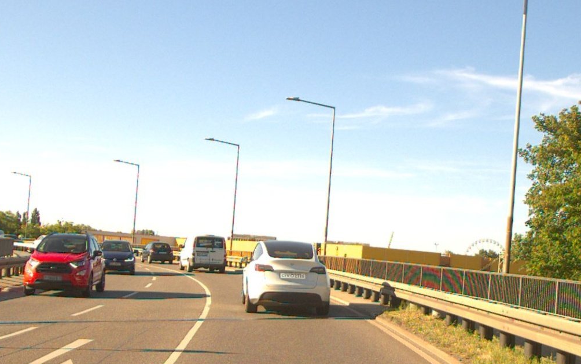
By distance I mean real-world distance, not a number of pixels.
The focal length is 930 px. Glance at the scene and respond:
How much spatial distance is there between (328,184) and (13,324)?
109 feet

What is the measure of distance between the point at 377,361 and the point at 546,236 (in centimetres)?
1176

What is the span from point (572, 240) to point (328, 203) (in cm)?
2621

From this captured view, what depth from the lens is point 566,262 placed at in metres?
22.8

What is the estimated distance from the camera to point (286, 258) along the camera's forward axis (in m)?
20.3

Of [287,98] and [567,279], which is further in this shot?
[287,98]

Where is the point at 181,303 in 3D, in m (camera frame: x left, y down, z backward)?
(2.76, 2.92, -23.53)

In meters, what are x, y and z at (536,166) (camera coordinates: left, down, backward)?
(-6.86, -0.42, -25.96)

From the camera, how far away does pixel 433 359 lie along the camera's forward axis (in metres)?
13.1

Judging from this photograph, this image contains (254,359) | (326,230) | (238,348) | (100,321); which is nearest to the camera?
(254,359)

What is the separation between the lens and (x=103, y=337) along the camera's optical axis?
1532 cm

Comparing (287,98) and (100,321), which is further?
(287,98)

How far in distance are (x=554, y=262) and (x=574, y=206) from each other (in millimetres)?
1396

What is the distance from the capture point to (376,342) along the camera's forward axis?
50.3 ft

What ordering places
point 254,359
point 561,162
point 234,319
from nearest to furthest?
point 254,359 → point 234,319 → point 561,162

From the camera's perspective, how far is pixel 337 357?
517 inches

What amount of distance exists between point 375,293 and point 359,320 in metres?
6.36

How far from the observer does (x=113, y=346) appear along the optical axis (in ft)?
45.1

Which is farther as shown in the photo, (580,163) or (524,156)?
(524,156)

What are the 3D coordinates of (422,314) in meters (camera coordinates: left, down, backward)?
(-2.65, 2.54, -18.64)

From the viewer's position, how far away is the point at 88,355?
498 inches

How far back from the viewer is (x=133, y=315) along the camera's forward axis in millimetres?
19774

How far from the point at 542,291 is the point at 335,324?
16.4ft
